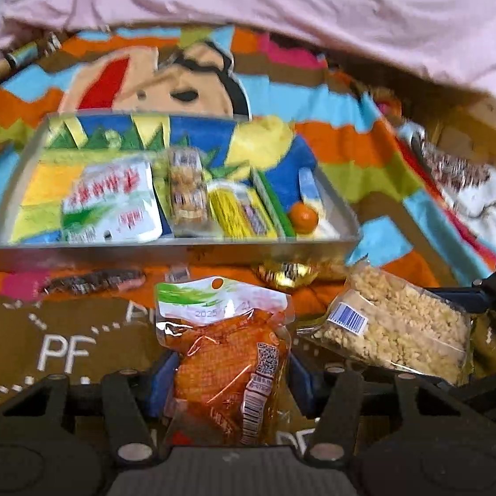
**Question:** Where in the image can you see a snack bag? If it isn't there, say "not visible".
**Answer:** column 230, row 360

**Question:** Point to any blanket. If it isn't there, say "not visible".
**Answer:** column 9, row 337

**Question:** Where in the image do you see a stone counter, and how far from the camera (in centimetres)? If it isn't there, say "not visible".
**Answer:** not visible

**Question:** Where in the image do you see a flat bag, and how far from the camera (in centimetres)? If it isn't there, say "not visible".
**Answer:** column 110, row 205, 27.1 cm

